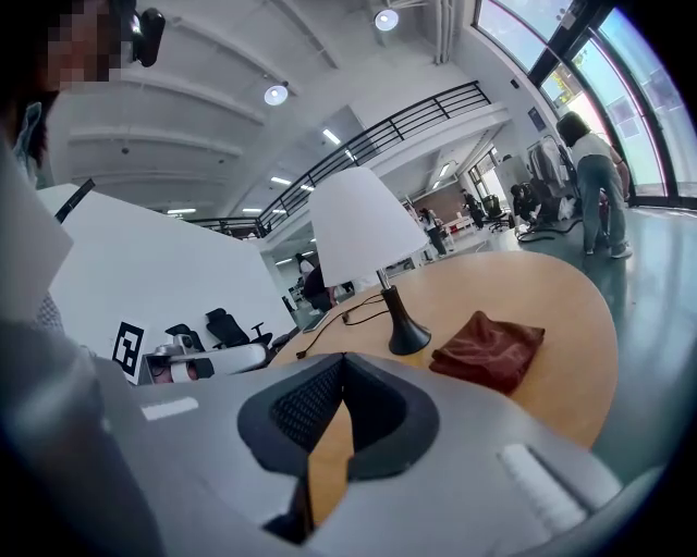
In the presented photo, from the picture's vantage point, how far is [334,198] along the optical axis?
234 millimetres

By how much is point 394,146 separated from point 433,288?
11.806 ft

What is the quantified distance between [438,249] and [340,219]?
14.435ft

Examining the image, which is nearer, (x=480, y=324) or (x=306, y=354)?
(x=480, y=324)

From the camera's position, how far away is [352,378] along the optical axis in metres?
0.09

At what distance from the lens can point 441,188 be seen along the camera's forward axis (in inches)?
190.01

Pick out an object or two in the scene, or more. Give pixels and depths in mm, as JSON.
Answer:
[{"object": "cloth", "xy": [488, 346], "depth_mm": 183}, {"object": "lamp", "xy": [359, 234], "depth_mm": 218}]

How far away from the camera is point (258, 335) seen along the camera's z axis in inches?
83.23

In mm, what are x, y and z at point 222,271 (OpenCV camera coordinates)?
(-1937, -24, 2217)

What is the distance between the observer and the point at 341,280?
230mm

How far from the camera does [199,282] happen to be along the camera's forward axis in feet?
5.99

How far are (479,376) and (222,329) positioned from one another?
2.47 meters

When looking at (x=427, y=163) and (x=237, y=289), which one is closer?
(x=237, y=289)

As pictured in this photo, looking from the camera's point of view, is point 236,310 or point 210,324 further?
point 236,310

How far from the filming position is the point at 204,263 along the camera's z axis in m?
1.98

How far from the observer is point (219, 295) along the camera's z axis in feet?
6.64

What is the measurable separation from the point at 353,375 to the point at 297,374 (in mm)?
33

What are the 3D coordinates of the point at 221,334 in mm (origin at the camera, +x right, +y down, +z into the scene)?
(-1571, 777, 1704)
